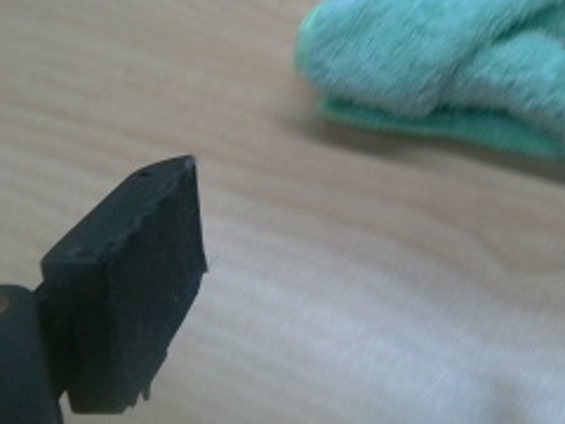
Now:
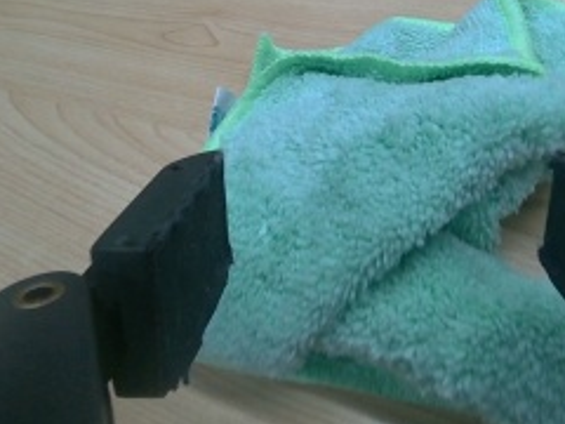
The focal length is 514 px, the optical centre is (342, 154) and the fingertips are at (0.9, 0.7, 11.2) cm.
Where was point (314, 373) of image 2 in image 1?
[438, 121]
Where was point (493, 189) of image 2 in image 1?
out of view
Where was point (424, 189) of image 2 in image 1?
out of view
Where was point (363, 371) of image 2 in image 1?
[478, 110]
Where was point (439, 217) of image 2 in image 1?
[537, 0]
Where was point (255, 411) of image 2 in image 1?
[388, 156]
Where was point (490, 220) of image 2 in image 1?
[562, 30]
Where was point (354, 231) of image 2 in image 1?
[481, 7]
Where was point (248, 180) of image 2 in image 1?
out of view
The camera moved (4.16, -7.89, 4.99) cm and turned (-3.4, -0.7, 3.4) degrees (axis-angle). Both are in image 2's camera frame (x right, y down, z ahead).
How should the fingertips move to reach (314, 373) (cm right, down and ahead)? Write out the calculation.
Same point in image 1: (438, 121)
Lens distortion: small
With the camera's turn undone = (438, 121) rotated by (3.4, 0.7, -3.4) degrees = (442, 84)
Shift in y = 84 - 373 = -289 px
Pixels from centre = 84 - 154 = -70 px
Depth = (focal length × move down - pixels from centre × move ahead) / shift = (514 × (-7.89) - (-70) × 4.99) / (-289) = (-4055.46 - (-349.3)) / (-289) = -3706.16 / (-289) = 12.8 cm
Right of the camera = (x - centre x) × depth / focal length = (314 - 342) × 12.8 / 514 = -0.7 cm
Down from the camera = (y - centre y) × depth / focal length = (373 - 154) × 12.8 / 514 = 5.5 cm
Offset = (right, down, depth) - fingertips = (-0.7, 5.5, 12.8) - (0.9, 0.7, 11.2) = (-1.6, 4.8, 1.6) cm
Is that point where the fingertips would close? no
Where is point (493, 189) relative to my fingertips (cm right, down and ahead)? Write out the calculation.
Same point in image 1: out of view, so can't triangulate
Depth by eye ≈ 11.6 cm
Right of the camera = (x - centre x) × depth / focal length = (493 - 342) × 11.6 / 514 = 3.4 cm
Down from the camera = (y - centre y) × depth / focal length = (189 - 154) × 11.6 / 514 = 0.8 cm
Offset = (right, down, depth) - fingertips = (3.4, 0.8, 11.6) - (0.9, 0.7, 11.2) = (2.5, 0.1, 0.4) cm
Is that point where the fingertips would close? maybe
